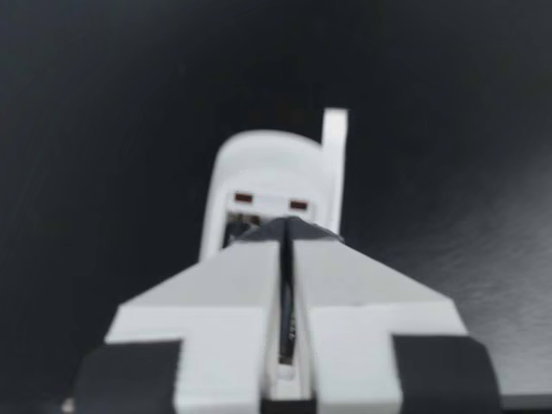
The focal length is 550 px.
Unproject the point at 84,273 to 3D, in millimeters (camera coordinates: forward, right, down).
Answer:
(208, -79, 26)

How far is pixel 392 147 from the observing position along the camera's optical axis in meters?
0.224

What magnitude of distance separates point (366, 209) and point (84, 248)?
0.110m

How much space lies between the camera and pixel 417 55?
0.233 metres

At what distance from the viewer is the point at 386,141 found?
0.736 ft

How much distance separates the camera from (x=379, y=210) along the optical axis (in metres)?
0.218

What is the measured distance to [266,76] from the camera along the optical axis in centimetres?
22.8

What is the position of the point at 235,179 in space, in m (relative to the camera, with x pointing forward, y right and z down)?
(0.210, -0.022, -0.009)

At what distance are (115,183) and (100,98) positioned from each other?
36 mm

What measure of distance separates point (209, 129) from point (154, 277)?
6.2 centimetres

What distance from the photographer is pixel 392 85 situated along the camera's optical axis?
0.754ft

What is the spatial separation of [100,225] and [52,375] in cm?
5.7

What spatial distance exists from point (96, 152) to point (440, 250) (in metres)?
0.141

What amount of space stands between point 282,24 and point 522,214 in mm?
126

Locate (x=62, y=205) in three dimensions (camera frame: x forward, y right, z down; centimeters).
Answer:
(21.4, -9.0, 0.1)

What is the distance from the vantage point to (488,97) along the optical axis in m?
0.230

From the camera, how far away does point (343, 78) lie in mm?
230

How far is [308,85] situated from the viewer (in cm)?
22.9
